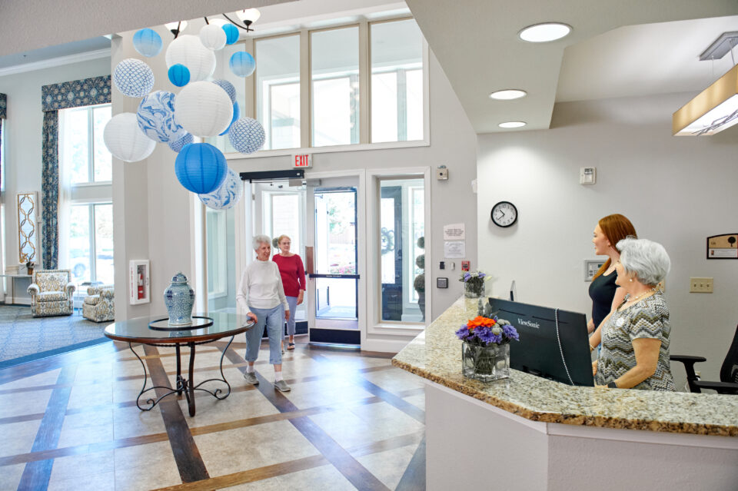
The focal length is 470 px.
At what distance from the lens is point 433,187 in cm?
570

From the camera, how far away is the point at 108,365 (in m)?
5.34

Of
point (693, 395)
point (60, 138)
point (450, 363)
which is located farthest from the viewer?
point (60, 138)

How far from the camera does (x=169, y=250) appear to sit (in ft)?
21.7

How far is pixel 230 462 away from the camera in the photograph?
2980 mm

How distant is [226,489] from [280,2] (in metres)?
2.48

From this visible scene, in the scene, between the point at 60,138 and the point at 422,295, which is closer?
the point at 422,295

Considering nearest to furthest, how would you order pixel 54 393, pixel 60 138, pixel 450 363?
pixel 450 363
pixel 54 393
pixel 60 138

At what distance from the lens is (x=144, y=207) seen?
6559 millimetres

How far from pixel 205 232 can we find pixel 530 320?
5.62 m

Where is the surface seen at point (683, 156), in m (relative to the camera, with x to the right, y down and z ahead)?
(2.46, -0.70, 3.70)

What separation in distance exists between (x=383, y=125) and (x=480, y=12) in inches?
167

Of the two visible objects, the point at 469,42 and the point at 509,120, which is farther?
the point at 509,120

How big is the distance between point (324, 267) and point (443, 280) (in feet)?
5.29

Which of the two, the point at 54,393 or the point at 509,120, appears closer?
the point at 509,120

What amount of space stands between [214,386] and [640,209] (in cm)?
409

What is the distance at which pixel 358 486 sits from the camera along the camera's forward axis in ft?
8.75

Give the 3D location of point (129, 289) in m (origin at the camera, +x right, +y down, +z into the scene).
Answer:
(-3.22, 0.59, 6.36)

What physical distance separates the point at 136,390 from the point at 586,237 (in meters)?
4.26

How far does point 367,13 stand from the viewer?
5.83 metres

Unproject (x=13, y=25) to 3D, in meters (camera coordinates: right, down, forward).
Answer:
(-1.61, -1.00, 2.14)

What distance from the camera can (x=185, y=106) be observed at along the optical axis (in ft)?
11.1

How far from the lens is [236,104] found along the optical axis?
4480mm
